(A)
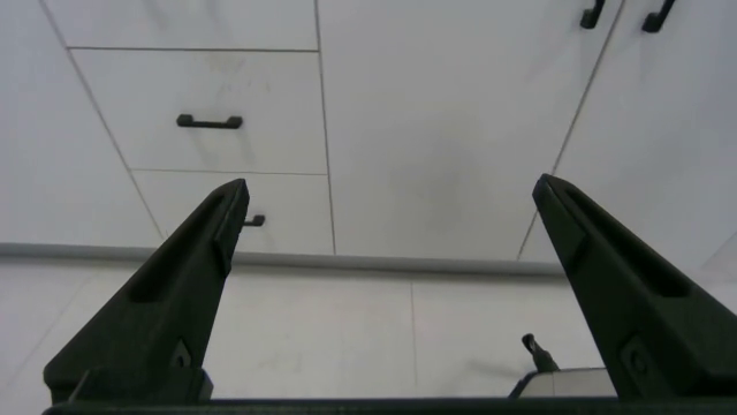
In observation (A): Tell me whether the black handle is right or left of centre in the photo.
left
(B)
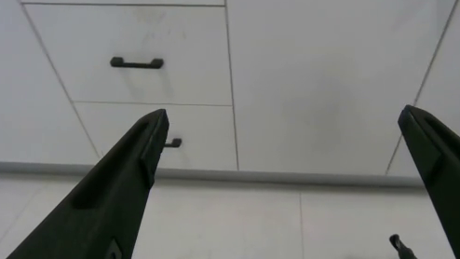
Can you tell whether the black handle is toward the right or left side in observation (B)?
left
